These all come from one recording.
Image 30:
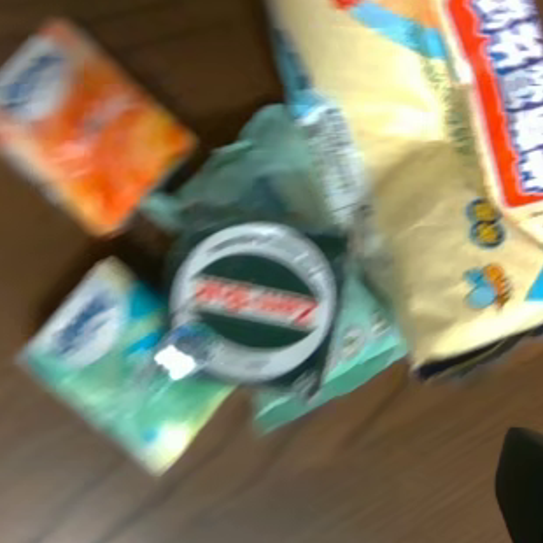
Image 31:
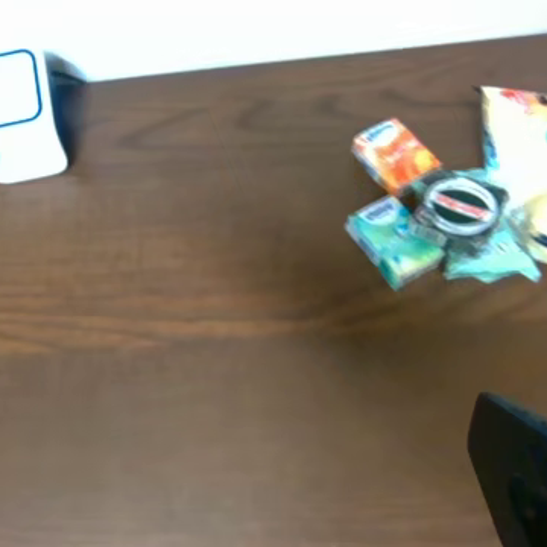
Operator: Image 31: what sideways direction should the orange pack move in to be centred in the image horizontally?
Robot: left
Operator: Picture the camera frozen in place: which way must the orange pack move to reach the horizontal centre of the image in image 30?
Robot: right
